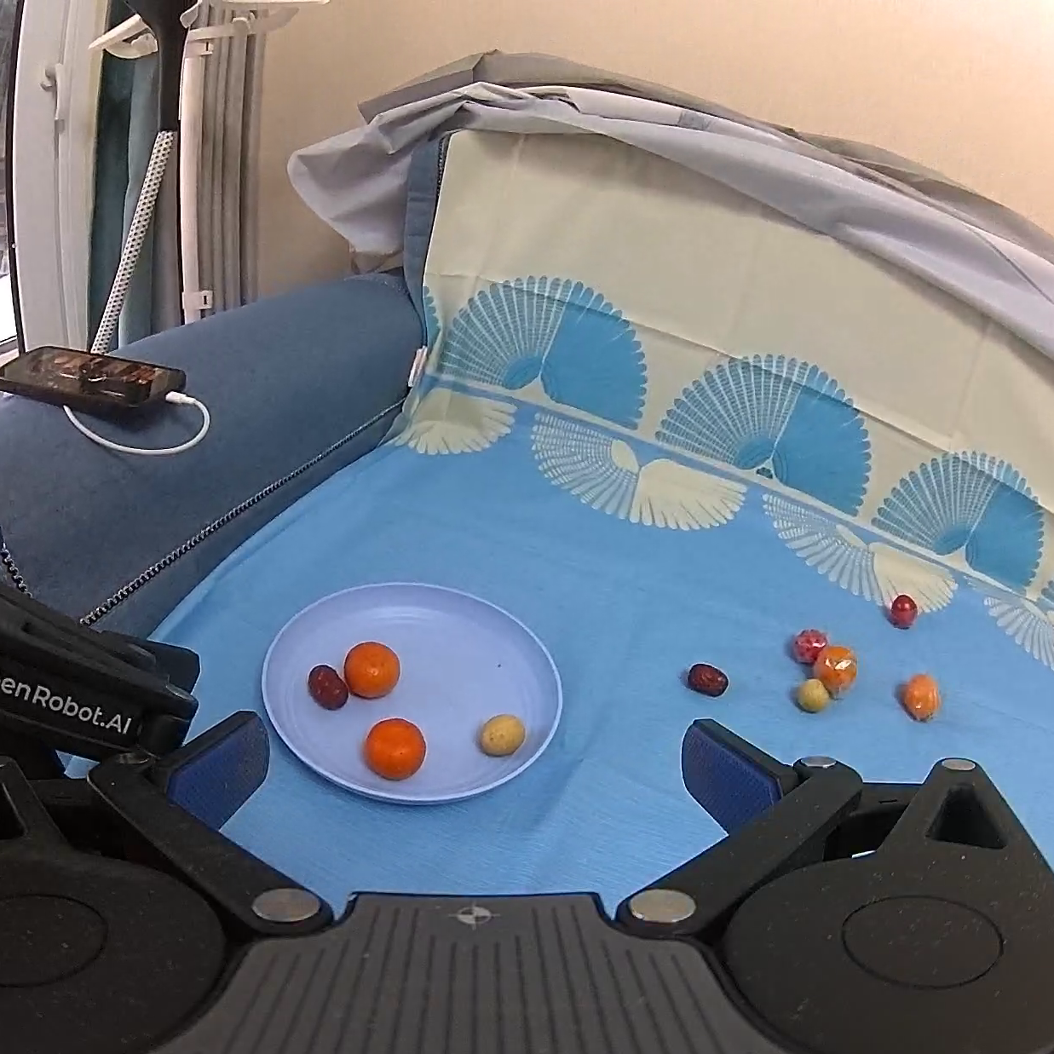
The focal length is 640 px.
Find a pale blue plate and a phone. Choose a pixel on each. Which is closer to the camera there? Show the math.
Pale blue plate: pixel (446, 604), depth ≈ 49.0 cm
Phone: pixel (88, 376), depth ≈ 40.5 cm
Depths: 40.5 < 49.0
Closer to the camera: phone
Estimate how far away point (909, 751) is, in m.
0.422
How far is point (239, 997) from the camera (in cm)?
4.2
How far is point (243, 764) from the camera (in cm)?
11.2
